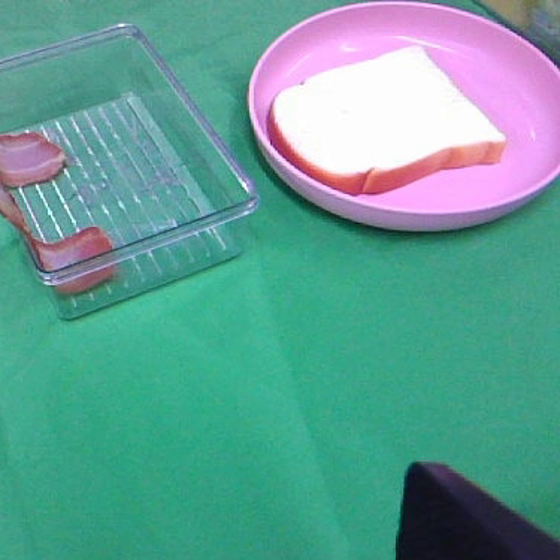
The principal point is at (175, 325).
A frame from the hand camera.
> How far and in which direction is the bread slice from the gripper's fingertips? Give it as x, y, z in centimetres using camera axes x right, y down, z forward.
(12.7, -16.0, 35.3)
> What is the position of the bacon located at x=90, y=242 in centimetres, measured from the camera along the axes x right, y down, z forward?
(-5.2, -5.1, 45.3)
